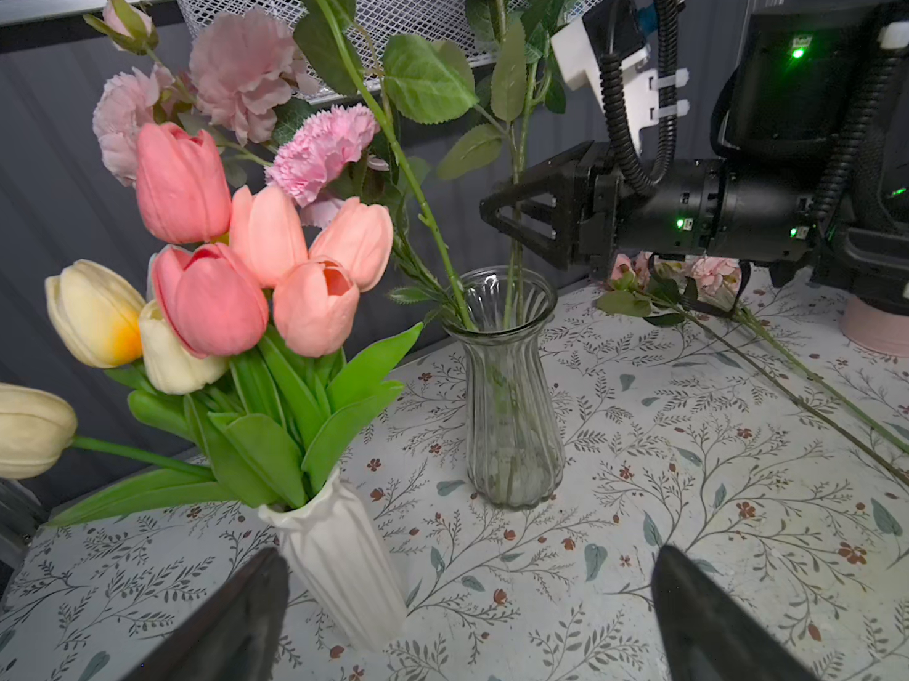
After a 2.1 inches push forward along its pointing axis, is the end effector still shy of the green stem @ column 159, row 459? True or false?
=> true
How much should the claw move across and up or down to aim at the small pink bloom @ column 208, row 294, in inches?
=> 3.8 inches to the left; 1.1 inches up
Please say distance from gripper finger tip until the white vase @ column 331, row 543. Use inches.
=> 8.1 inches
Before grasping the green stem @ column 159, row 459, does the gripper need to go left? True or false?
=> true
